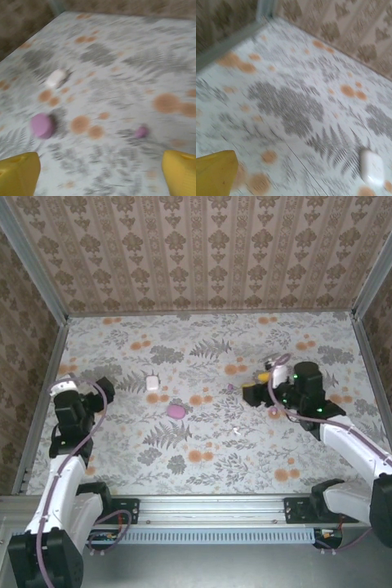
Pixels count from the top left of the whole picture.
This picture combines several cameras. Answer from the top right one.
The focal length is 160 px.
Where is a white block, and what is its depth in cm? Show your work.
Position in the image: (371, 166)
Endpoints: (372, 151), (372, 185)
Size in the image = 185 - 151 = 34 px
Real size ≈ 5.7 cm
Depth = focal length × real size / size in the image = 160 × 5.7 / 34 = 26.8 cm
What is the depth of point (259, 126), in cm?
26.4
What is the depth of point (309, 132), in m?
0.29
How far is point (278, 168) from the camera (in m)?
0.24
